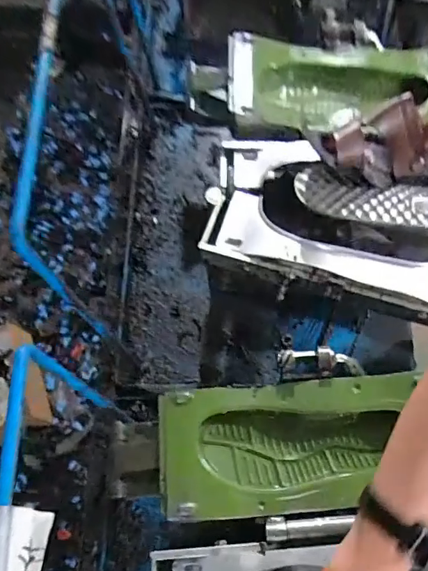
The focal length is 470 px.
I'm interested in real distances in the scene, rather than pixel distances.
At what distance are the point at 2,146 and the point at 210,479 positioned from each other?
7.150ft

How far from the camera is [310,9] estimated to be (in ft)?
3.81

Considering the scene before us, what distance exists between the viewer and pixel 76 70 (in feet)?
7.43

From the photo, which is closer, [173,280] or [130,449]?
[130,449]

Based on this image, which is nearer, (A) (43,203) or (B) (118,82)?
(A) (43,203)

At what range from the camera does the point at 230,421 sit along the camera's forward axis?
612 mm

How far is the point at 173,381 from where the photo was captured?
2.612 feet

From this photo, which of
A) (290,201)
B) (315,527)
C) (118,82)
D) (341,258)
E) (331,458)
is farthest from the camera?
(118,82)

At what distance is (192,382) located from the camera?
791mm

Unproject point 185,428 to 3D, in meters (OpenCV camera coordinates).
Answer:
(-0.035, 0.186, 0.588)

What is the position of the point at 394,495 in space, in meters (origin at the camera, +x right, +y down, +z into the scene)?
(0.148, 0.172, 0.342)

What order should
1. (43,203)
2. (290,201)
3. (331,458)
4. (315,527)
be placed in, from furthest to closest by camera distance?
1. (43,203)
2. (290,201)
3. (331,458)
4. (315,527)

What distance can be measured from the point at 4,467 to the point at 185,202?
66.3 centimetres

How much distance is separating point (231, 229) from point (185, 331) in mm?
214

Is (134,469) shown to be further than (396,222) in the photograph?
No

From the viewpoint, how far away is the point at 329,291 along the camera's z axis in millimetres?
669

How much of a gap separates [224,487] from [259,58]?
2.233 feet

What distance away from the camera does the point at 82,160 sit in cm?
225.2

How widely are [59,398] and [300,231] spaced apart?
1058mm

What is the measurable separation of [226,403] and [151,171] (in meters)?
0.57

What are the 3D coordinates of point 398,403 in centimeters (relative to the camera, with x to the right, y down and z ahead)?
(24.5, 15.7, 57.5)

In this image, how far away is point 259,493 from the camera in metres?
0.55

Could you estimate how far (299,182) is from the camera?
74.5cm
